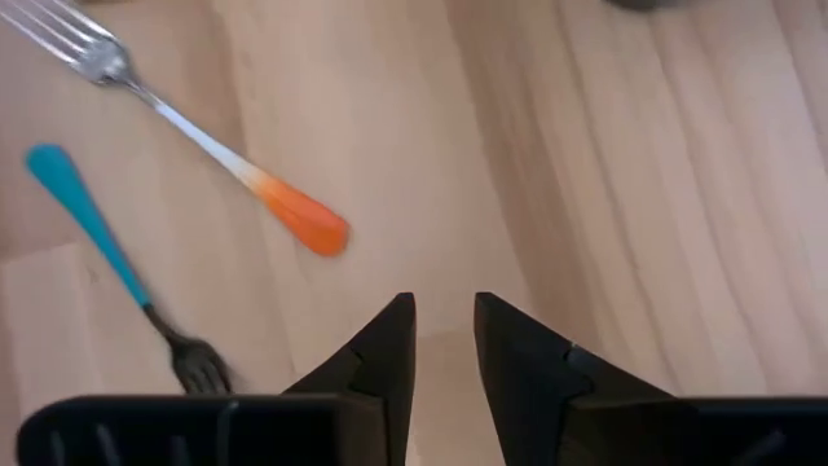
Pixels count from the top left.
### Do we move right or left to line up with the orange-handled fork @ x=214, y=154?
left

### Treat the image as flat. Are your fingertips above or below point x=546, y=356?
above

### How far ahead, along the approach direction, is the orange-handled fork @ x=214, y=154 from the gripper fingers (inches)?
4.0 inches

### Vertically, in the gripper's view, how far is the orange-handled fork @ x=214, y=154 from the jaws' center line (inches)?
0.9 inches up

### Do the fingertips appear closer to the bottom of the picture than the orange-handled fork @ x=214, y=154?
yes

